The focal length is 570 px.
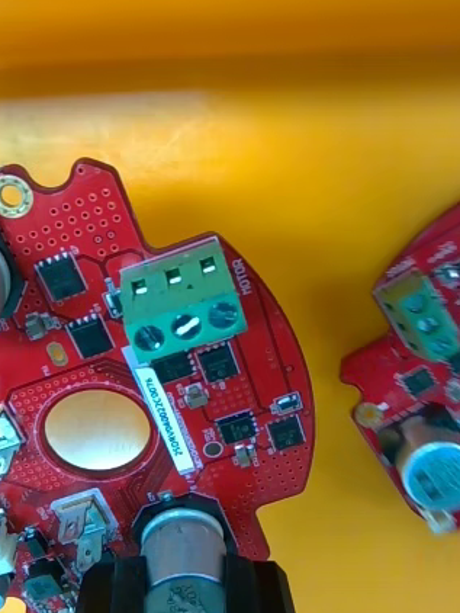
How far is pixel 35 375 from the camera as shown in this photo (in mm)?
102

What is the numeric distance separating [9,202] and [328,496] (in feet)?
0.363

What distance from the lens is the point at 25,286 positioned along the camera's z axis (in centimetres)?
9.6

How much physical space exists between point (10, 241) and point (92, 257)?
1.4cm

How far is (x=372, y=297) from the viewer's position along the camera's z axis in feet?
0.435

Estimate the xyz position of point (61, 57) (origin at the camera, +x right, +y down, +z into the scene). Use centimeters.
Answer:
(-3.5, -5.2, 11.6)

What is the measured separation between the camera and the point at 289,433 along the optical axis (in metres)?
0.109

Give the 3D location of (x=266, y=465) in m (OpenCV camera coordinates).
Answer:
(0.007, 0.031, 0.112)

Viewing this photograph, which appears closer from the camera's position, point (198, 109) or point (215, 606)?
point (215, 606)

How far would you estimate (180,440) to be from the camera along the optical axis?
10.6 cm

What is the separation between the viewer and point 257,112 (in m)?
0.119

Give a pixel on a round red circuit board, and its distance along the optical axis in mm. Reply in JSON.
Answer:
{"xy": [70, 398], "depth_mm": 105}

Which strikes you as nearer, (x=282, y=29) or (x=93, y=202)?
(x=93, y=202)

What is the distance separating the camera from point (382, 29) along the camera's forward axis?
11.4cm

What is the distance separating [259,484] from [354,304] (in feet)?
0.154

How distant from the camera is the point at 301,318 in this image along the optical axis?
0.443ft

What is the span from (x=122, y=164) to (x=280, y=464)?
2.79 inches
